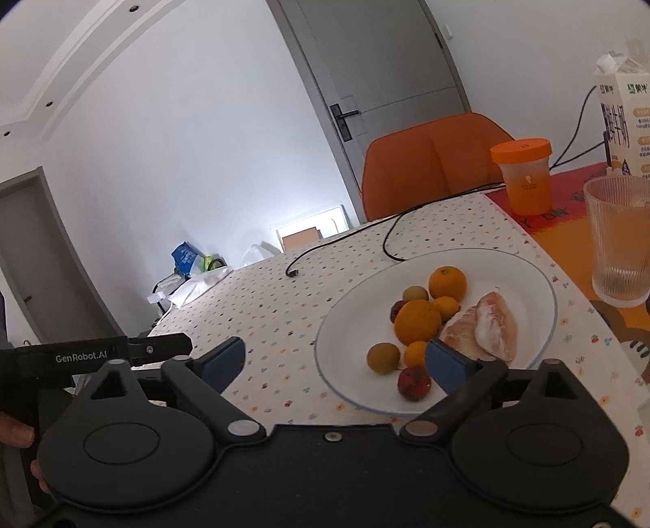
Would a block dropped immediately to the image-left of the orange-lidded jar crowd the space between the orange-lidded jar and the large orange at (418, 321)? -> Yes.
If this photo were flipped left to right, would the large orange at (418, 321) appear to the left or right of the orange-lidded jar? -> Right.
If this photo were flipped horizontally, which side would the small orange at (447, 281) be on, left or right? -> Left.
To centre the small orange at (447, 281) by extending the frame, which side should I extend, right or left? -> Right.
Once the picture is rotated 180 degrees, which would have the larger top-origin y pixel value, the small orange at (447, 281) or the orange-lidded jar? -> The orange-lidded jar.
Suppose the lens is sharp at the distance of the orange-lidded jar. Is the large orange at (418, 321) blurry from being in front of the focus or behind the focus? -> In front of the focus.
